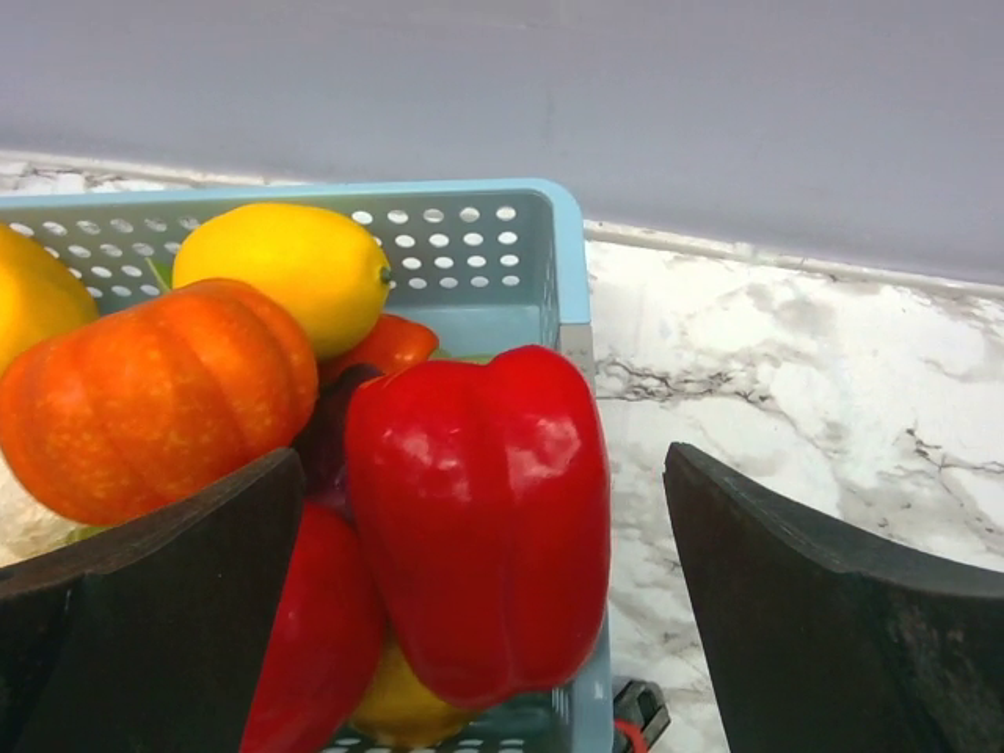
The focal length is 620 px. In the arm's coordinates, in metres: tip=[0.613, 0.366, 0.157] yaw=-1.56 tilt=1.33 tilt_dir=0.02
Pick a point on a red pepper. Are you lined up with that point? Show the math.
Red pepper: at (479, 469)
Where the gripper would land, going straight down: (481, 461)
Gap right in the image ≈ 0.000 m
Gap up in the image ≈ -0.003 m
Image right, in the arm's axes = (cos(yaw), sin(yaw)) = (cos(-1.56), sin(-1.56)) = (0.011, -1.000)
Image up, in the arm's axes = (-sin(yaw), cos(yaw)) = (1.000, 0.011)
Move = gap right × image right + gap up × image up = 0.000 × (0.011, -1.000) + (-0.003) × (1.000, 0.011) = (-0.003, 0.000) m
Target = tip + move = (0.613, 0.366) + (-0.003, 0.000) = (0.610, 0.366) m
Distance to move = √((-0.003)² + 0.000²) = 0.003 m
Lined up (within 0.02 m)? 0.003 < 0.02, so yes
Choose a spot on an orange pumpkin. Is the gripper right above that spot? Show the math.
Orange pumpkin: at (130, 411)
Where the gripper would land, going straight down: (481, 461)
Gap right in the image ≈ -0.082 m
Gap up in the image ≈ 0.010 m
Image right, in the arm's axes = (cos(yaw), sin(yaw)) = (cos(-1.56), sin(-1.56)) = (0.011, -1.000)
Image up, in the arm's axes = (-sin(yaw), cos(yaw)) = (1.000, 0.011)
Move = gap right × image right + gap up × image up = -0.082 × (0.011, -1.000) + 0.010 × (1.000, 0.011) = (0.009, 0.082) m
Target = tip + move = (0.613, 0.366) + (0.009, 0.082) = (0.622, 0.448) m
Distance to move = √(0.009² + 0.082²) = 0.082 m
Lined up (within 0.02 m)? 0.082 ≥ 0.02, so no
